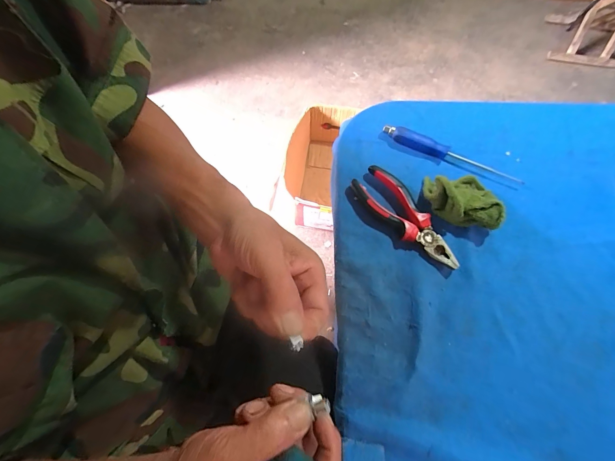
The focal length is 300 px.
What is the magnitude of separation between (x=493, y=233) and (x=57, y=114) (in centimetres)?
46.4

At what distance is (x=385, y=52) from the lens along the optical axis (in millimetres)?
1339

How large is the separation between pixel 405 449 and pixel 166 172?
36.9 cm

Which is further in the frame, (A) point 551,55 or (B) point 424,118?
(A) point 551,55

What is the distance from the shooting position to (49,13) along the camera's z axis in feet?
0.744

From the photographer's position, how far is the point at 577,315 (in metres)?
0.342

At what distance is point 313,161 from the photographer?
1141 millimetres

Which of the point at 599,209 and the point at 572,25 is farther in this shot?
the point at 572,25

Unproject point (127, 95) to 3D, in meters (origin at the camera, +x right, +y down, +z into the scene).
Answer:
(-0.182, -0.136, 0.298)

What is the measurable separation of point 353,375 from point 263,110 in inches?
45.36

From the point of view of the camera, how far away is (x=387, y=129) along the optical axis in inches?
16.25

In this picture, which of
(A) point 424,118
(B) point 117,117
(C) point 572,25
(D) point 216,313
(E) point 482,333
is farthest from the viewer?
(C) point 572,25

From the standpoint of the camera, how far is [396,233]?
36.9 cm

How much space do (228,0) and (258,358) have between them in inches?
71.90

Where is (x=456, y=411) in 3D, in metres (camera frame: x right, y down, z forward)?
(0.158, 0.191, 0.314)

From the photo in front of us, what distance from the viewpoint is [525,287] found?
357mm

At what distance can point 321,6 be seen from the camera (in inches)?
54.75

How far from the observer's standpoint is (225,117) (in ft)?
4.164

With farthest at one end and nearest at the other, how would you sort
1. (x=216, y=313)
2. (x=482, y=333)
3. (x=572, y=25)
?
(x=572, y=25), (x=216, y=313), (x=482, y=333)

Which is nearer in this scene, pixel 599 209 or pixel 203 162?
pixel 203 162

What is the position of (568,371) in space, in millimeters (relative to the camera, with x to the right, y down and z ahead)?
(282, 152, 321)

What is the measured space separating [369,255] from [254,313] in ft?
0.593

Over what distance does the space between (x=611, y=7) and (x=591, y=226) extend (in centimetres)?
150.2
